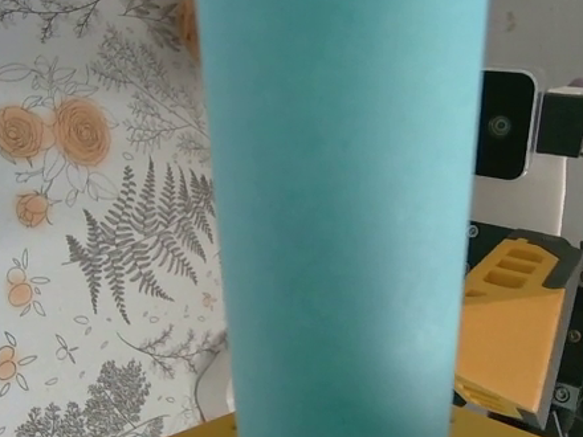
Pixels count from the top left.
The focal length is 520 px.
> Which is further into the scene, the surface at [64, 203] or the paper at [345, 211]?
The surface at [64, 203]
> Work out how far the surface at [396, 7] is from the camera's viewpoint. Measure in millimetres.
Around 38 mm
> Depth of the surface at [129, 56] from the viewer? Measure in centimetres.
Around 35.0 cm
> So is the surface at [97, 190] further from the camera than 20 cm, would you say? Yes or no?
Yes
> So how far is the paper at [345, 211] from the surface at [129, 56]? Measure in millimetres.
Around 344 mm
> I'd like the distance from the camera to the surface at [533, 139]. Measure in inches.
Around 7.6 in
